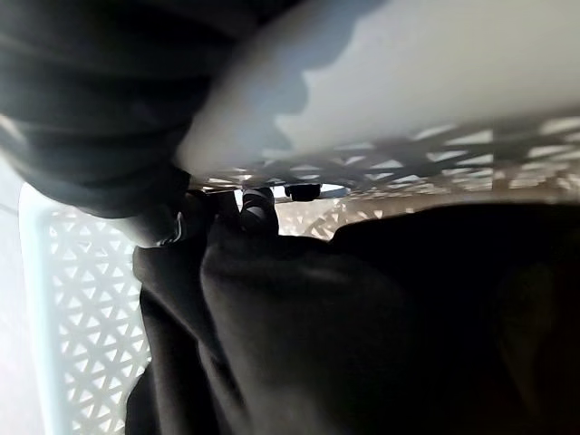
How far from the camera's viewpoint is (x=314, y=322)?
0.238 ft

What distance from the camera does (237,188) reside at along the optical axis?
0.349ft

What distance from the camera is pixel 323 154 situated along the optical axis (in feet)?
0.23

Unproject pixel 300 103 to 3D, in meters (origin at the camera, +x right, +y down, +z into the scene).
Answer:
(0.004, -0.023, 0.053)

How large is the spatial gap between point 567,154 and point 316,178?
0.06 metres

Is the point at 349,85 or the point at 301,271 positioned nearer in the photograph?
the point at 349,85

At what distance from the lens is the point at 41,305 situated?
162mm

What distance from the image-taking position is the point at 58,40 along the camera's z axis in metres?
0.03

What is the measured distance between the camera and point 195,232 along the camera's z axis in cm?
10.2

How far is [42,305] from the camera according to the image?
0.16 meters

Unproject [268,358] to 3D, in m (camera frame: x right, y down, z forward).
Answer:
(-0.002, 0.032, 0.072)

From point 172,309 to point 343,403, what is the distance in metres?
0.06

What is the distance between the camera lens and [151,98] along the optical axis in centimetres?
4.5

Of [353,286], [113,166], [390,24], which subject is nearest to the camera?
[390,24]

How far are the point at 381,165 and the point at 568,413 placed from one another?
7.0 cm

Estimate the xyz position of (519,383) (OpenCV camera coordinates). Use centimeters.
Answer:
(6.4, 4.0, 7.4)

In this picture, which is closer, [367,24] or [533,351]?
[367,24]

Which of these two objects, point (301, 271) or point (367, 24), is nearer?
point (367, 24)

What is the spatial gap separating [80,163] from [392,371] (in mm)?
81

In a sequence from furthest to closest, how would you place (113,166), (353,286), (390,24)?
(353,286)
(113,166)
(390,24)

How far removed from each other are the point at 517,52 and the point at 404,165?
0.141 ft

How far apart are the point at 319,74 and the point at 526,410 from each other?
0.298 feet

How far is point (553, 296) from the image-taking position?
7.7cm
